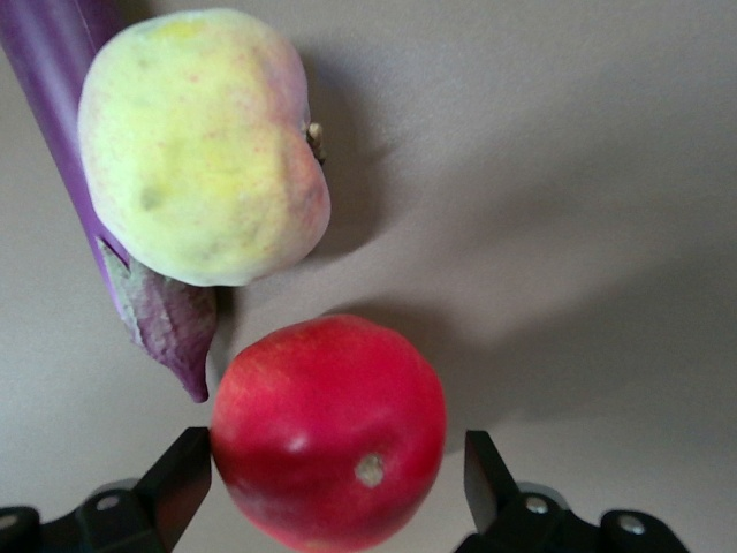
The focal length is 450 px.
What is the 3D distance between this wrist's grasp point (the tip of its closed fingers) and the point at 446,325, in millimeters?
59

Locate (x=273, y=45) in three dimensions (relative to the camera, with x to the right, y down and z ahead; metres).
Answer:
(-0.027, -0.065, 0.123)

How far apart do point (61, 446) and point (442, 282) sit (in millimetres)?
225

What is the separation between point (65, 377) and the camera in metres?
0.226

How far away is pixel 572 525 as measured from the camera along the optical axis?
0.102 metres

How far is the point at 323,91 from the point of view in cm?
16.6

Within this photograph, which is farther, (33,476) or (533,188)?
(33,476)

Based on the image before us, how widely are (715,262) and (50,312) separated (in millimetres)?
285

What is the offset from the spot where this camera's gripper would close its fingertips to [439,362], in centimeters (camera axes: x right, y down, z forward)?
(3.8, -2.6, 1.6)

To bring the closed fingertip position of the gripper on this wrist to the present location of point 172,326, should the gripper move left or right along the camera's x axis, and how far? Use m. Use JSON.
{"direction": "left", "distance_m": 0.066}

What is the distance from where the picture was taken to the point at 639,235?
0.153 metres

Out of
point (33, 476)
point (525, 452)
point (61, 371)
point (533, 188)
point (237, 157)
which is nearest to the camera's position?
point (237, 157)

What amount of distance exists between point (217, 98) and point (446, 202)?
0.287 feet

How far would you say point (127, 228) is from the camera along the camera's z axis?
119 millimetres

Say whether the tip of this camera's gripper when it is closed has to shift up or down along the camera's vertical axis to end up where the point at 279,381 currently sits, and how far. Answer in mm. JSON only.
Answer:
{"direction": "up", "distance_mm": 31}

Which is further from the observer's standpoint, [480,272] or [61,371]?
[61,371]

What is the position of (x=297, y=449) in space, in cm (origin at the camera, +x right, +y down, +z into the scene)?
(-2.0, 4.6, 11.8)

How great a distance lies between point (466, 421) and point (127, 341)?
16.2 cm

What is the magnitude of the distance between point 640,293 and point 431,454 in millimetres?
95

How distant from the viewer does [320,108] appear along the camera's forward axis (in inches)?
6.59

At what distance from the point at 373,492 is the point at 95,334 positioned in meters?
0.169

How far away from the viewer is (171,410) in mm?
216

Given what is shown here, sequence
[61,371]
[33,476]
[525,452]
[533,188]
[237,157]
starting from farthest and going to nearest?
[33,476] → [61,371] → [525,452] → [533,188] → [237,157]

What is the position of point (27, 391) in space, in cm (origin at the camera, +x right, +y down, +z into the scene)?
(-18.3, 6.0, 23.5)

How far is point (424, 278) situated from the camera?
17.3cm

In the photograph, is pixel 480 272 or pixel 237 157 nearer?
pixel 237 157

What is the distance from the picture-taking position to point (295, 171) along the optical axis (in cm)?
12.4
